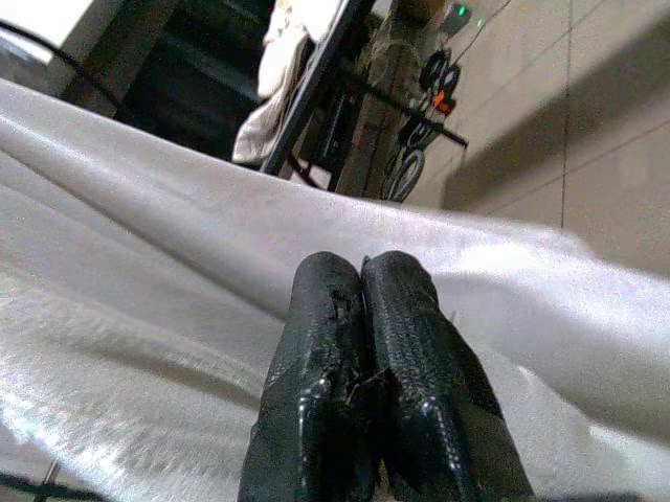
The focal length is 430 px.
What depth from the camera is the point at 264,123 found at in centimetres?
98.3

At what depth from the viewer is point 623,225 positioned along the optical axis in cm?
89.2

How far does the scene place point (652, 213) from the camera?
854mm

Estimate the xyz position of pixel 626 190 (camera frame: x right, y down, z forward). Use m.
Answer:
(0.627, -0.122, 0.911)

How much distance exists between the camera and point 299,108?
868 mm

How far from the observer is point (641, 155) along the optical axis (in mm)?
913

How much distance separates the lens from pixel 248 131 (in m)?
0.997

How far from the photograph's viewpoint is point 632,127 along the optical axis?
94.8 cm

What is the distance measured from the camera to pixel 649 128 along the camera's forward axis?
917mm

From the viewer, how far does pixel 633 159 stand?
92.1cm
